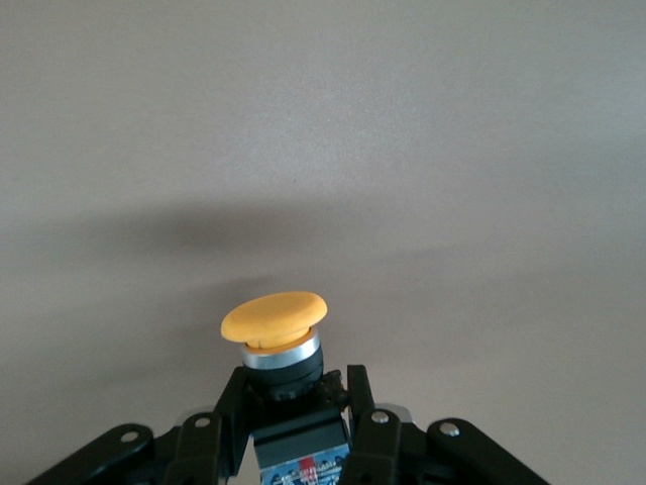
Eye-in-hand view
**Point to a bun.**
I don't see a bun.

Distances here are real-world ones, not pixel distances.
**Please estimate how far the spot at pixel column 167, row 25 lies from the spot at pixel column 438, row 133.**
It's about 15.7 centimetres.

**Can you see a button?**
Yes

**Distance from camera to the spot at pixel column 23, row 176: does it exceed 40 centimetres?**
No

